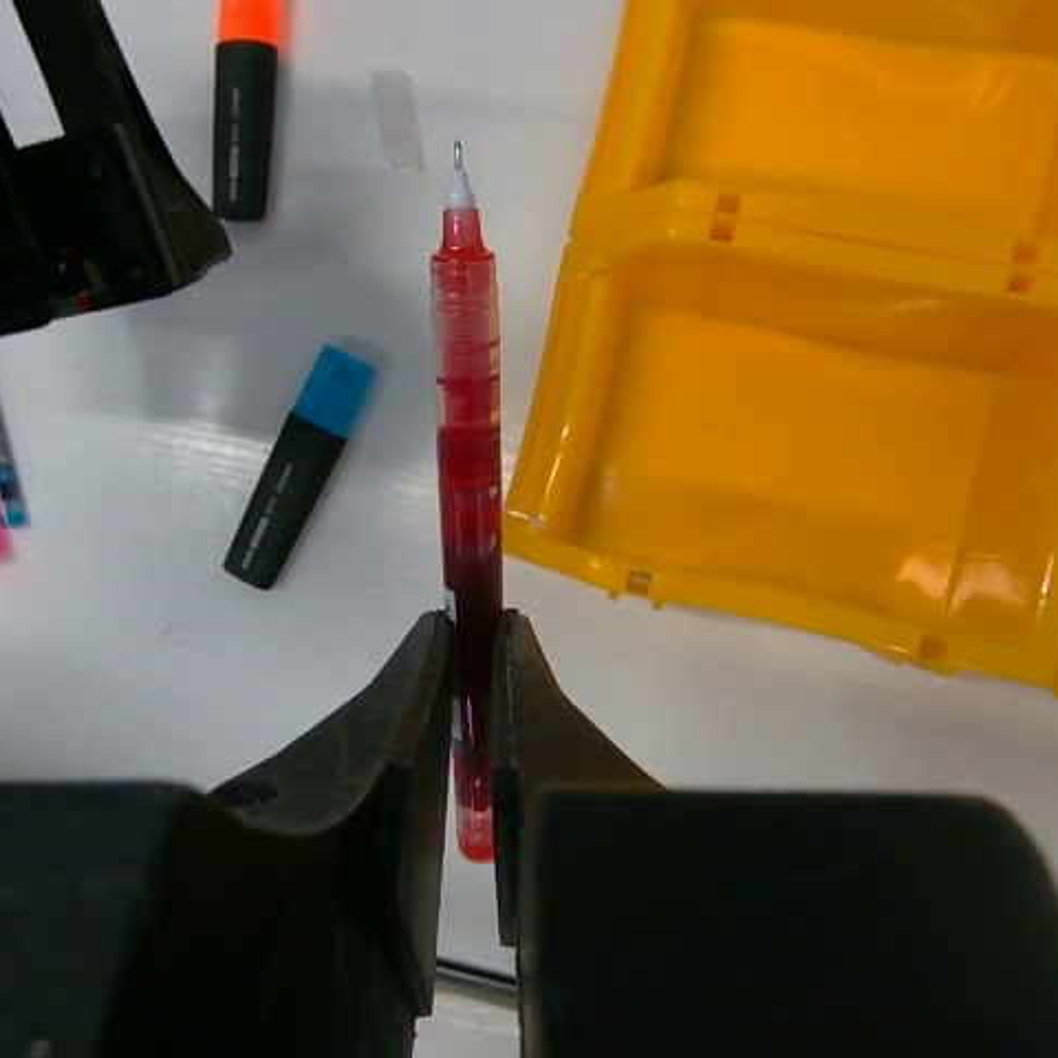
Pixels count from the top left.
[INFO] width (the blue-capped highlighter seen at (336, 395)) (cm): 2.6
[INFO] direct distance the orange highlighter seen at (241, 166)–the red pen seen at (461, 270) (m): 0.293
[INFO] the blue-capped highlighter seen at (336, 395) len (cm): 10.2
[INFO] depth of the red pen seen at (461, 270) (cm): 11.8
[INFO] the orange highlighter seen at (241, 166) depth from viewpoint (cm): 36.5
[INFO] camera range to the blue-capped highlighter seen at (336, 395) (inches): 13.9
